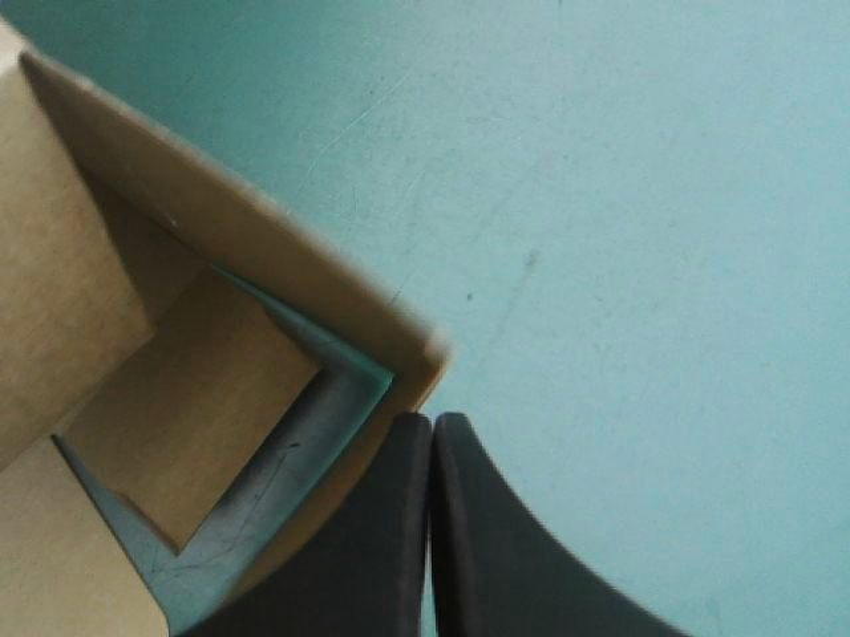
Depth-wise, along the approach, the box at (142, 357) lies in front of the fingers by 157 mm.
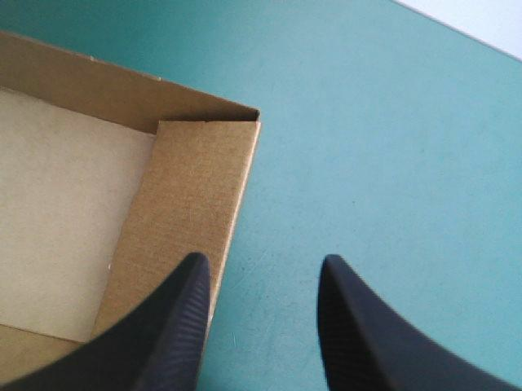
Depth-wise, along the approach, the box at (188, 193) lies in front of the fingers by 156 mm.
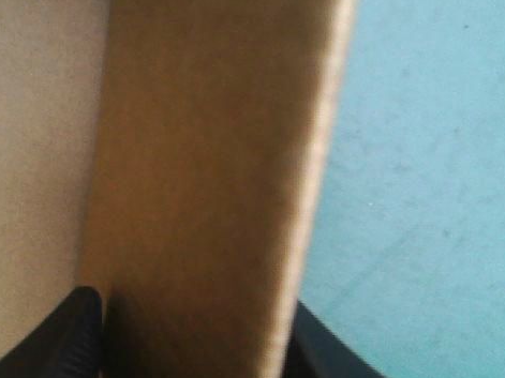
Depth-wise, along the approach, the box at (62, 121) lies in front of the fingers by 41 mm.
